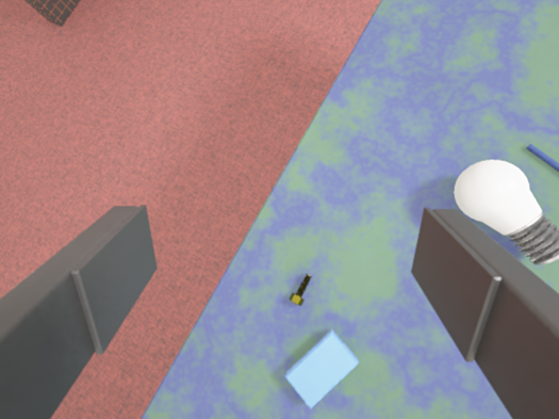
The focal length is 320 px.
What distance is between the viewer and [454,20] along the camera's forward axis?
0.27 meters

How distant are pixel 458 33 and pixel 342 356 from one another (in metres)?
0.28

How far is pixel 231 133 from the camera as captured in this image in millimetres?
1143

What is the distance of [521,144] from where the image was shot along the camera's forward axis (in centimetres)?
24.0

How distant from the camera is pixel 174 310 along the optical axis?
1.05 m

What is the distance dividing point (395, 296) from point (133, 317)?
1055 millimetres

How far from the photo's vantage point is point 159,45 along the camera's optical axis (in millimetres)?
1283

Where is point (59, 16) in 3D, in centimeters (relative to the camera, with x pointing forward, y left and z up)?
(136.8, 97.3, 85.1)

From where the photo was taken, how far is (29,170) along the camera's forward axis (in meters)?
1.27

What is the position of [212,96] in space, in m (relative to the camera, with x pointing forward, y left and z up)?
(1.189, 0.256, 0.430)

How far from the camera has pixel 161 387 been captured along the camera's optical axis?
250 mm

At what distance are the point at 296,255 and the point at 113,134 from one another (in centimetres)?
123.1

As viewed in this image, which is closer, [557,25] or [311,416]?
[311,416]

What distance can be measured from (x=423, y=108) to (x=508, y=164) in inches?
3.24

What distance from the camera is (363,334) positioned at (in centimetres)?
23.3

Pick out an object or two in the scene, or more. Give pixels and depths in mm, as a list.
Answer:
- bolt [300,291]: 240 mm
- bulb [510,209]: 200 mm
- block [321,368]: 220 mm
